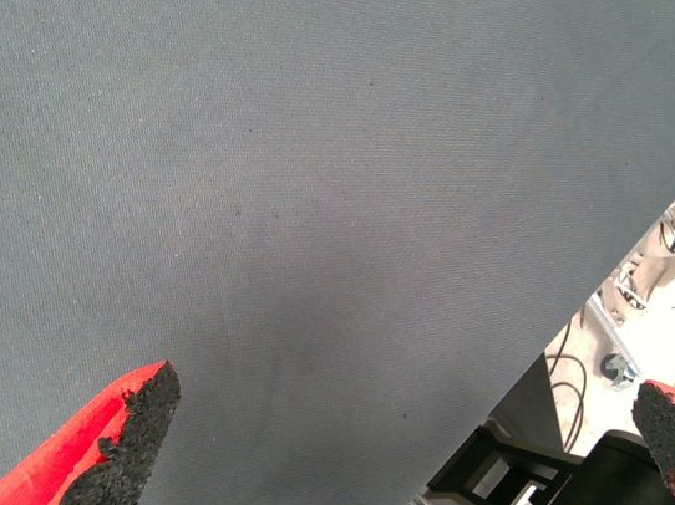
Range to the spot at pixel x=417, y=433?
a: 33.1 centimeters b: 18.2 centimeters
b
Of the spot at pixel x=420, y=5 and the spot at pixel x=103, y=193, which lies nearer to the camera?
a: the spot at pixel x=103, y=193 b: the spot at pixel x=420, y=5
a
How far is the spot at pixel x=145, y=429 from where the picture was taken?
a: 8.5 centimeters b: 3.9 centimeters
a
What's the depth to the spot at pixel x=482, y=401?
a: 19.2 centimeters b: 10.3 centimeters
a
Can you measure the spot at pixel x=103, y=193 to the spot at pixel x=640, y=24?
a: 24.7 centimeters b: 5.4 centimeters c: 53.0 centimeters d: 11.5 centimeters
a
